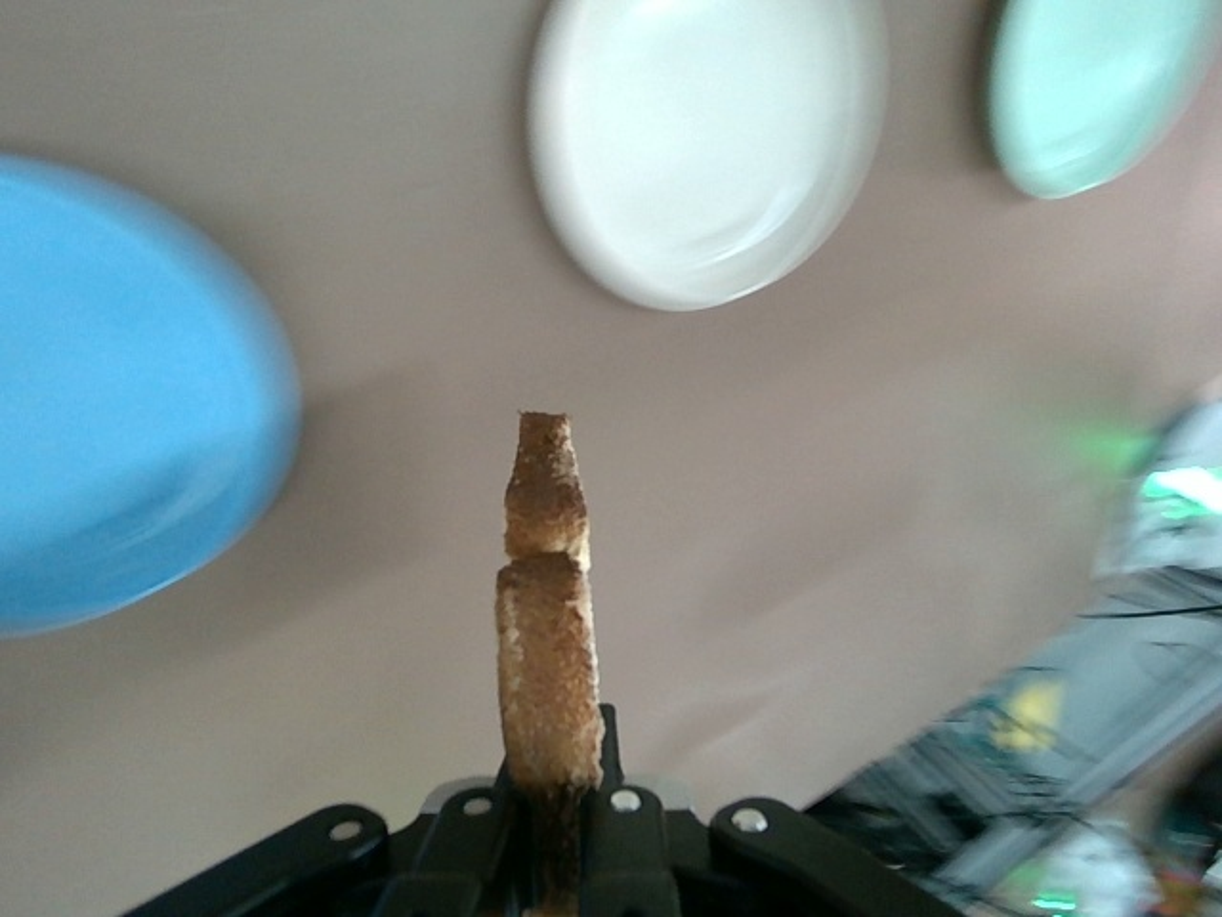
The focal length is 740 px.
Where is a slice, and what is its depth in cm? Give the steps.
Location: (545, 633)
Endpoints: (496, 666), (597, 659)
Apparent size = √((597 − 496)² + (666 − 659)²) = 101 px
Physical size ≈ 1.9 cm
Depth = focal length × physical size ÷ apparent size = 740 × 1.9 ÷ 101 = 13.9 cm
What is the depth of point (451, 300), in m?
0.39
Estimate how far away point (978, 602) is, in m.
0.79
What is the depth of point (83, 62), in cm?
28.1
